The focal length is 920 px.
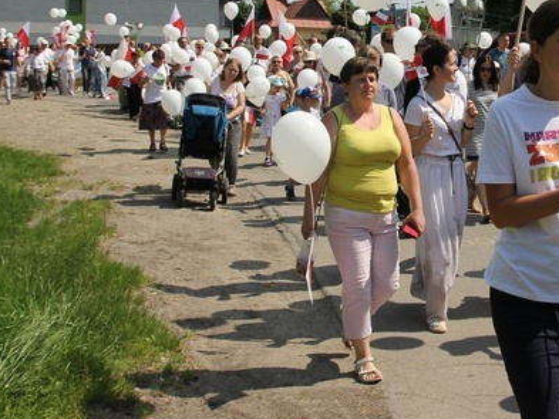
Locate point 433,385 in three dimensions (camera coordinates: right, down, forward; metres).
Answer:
(0.91, 1.05, 5.39)

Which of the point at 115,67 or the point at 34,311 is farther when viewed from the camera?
the point at 115,67

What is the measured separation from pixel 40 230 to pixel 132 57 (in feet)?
49.8

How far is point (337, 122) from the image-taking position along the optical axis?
5560mm

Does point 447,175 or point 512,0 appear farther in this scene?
point 512,0

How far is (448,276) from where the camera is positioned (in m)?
6.56

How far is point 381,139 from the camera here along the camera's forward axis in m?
5.56

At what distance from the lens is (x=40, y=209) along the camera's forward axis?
10.0 metres

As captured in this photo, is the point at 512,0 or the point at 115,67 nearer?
the point at 115,67

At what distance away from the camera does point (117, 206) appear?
11.2m

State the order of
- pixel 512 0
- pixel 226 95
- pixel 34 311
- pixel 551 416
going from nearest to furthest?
pixel 551 416 < pixel 34 311 < pixel 226 95 < pixel 512 0

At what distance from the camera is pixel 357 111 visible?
561 cm

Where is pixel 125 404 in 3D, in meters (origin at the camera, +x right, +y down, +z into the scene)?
(-0.81, 1.03, 5.00)

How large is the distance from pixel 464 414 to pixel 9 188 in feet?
23.1

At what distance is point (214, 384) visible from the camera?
5.44 meters

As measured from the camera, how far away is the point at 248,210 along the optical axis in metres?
11.4

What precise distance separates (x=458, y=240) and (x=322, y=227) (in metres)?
4.07

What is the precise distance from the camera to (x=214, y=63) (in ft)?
53.3

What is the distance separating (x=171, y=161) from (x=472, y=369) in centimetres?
1053

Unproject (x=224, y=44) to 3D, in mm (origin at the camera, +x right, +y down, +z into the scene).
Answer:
(-1376, -4134, 23070)

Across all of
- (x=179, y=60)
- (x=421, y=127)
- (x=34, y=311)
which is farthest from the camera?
(x=179, y=60)

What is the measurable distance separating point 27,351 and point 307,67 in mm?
9797

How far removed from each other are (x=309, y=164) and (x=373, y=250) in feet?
2.63
